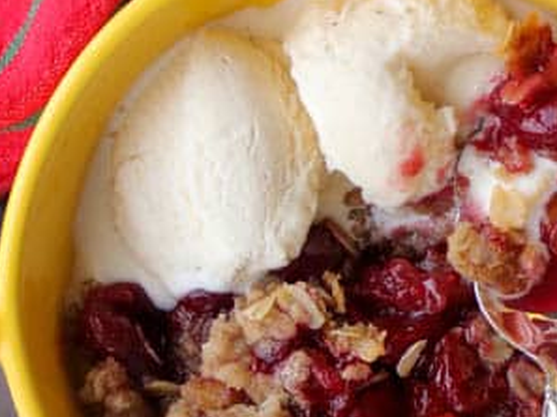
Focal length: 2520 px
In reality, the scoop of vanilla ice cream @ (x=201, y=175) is 4.9cm wide.
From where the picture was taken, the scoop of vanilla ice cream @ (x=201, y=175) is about 45.1cm away.
